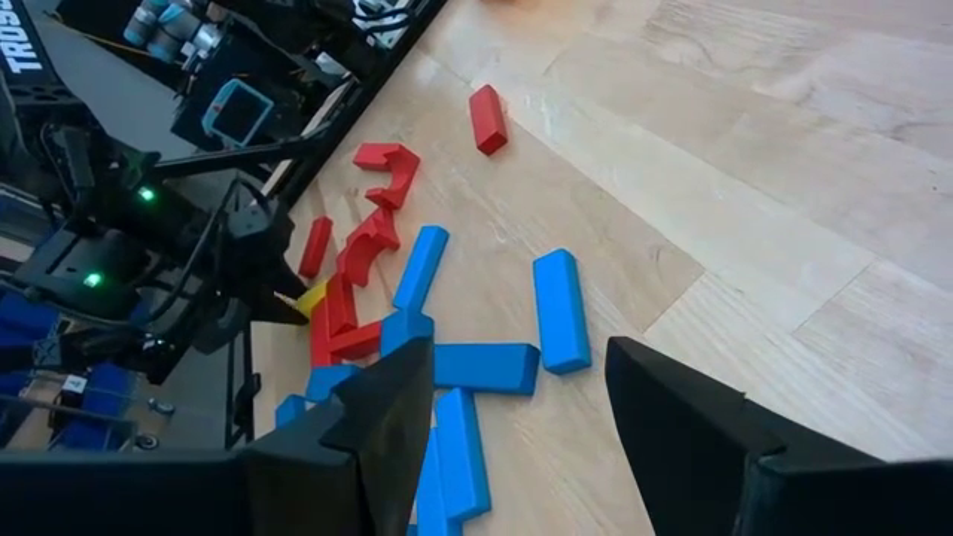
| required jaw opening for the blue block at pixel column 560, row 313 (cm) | 3 |
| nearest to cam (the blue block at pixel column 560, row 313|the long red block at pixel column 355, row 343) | blue block |
